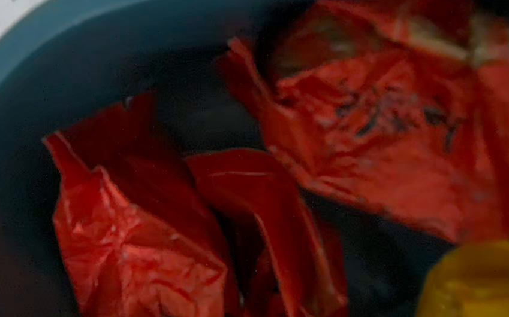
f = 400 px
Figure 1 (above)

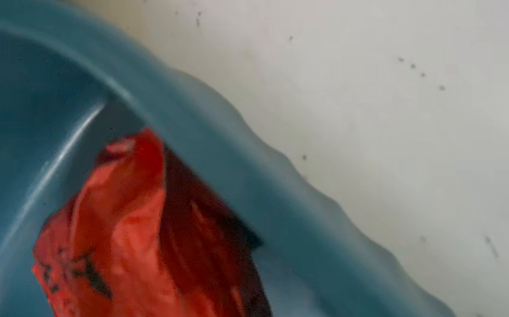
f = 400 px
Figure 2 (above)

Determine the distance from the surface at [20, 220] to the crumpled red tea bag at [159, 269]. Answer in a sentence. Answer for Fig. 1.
My estimate is 1.3 inches.

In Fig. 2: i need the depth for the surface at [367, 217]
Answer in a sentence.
It's about 4.4 inches away.

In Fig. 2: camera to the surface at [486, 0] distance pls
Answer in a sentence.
I'd say 3.8 inches.

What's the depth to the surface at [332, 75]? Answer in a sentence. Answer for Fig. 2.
That's 4.2 inches.

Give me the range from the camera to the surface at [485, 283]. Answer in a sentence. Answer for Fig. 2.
It's about 4.3 inches away.

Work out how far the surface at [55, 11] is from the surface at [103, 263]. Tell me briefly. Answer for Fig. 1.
Looks like 2.1 inches.

